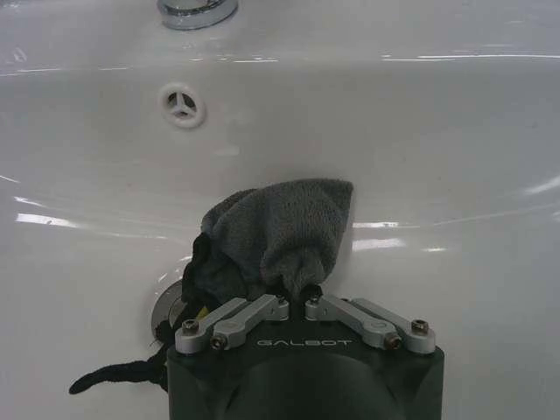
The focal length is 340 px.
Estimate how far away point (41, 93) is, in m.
0.20
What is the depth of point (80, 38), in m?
0.21
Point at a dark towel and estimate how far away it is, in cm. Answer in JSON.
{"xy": [298, 245], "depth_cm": 17.7}
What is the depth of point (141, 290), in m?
0.24
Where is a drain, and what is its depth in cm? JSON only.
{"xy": [184, 108], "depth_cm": 19.3}
